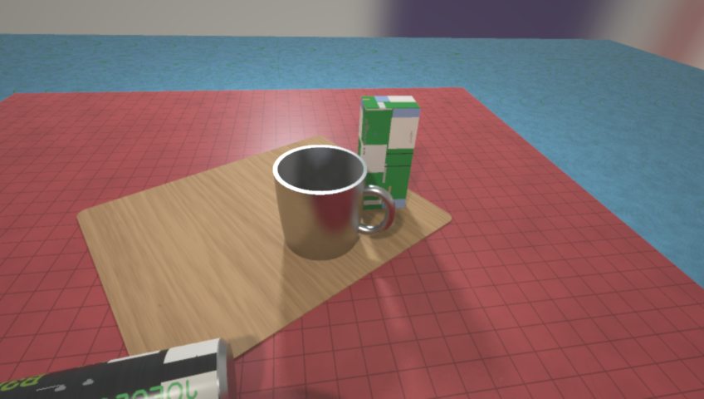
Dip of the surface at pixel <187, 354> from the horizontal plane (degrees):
18
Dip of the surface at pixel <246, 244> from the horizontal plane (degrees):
0
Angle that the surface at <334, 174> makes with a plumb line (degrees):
2
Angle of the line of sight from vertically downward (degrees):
54
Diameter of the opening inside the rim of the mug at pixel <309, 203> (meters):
0.08
